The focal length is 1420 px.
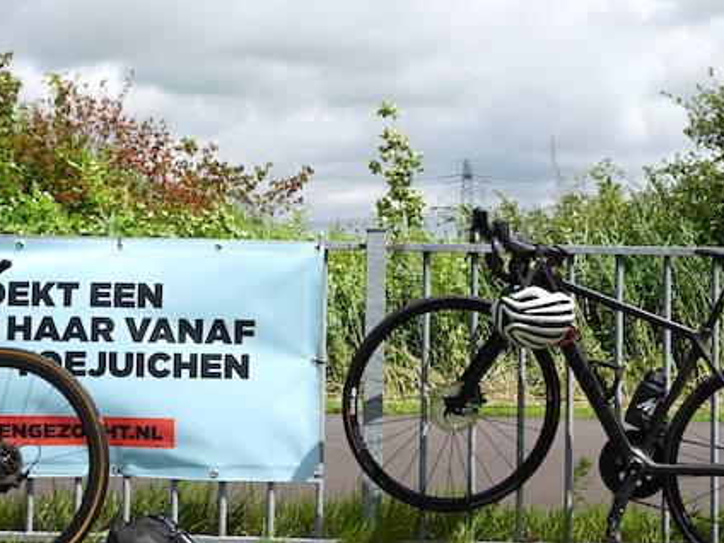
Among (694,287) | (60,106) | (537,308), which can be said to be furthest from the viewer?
(60,106)

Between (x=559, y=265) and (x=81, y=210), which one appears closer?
(x=559, y=265)

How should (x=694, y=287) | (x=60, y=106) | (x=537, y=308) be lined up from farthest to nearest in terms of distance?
(x=60, y=106) > (x=694, y=287) > (x=537, y=308)

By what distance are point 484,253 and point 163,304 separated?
1.38 meters

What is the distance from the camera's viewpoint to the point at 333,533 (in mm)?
6160

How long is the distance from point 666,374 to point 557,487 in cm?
346

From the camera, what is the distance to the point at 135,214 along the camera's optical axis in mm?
18178

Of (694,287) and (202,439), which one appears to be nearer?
(202,439)

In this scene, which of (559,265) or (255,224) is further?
(255,224)

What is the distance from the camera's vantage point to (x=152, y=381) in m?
6.04

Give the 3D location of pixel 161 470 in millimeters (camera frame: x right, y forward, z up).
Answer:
(-861, 6048, -855)

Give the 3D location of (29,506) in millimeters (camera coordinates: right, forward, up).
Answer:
(-1410, 5938, -999)

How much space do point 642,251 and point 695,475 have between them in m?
0.96

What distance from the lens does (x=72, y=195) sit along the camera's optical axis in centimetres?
1929

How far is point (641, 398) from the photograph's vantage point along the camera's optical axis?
5986 millimetres

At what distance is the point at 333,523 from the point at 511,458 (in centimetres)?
406

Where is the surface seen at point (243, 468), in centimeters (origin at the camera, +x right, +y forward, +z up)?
(-51, 607, -85)

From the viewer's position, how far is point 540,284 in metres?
5.83

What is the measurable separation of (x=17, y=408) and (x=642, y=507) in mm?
2818

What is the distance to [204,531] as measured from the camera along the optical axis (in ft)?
20.2

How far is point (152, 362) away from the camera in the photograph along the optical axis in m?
6.04

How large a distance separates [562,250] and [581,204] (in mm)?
14699

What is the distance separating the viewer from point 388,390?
9277 millimetres
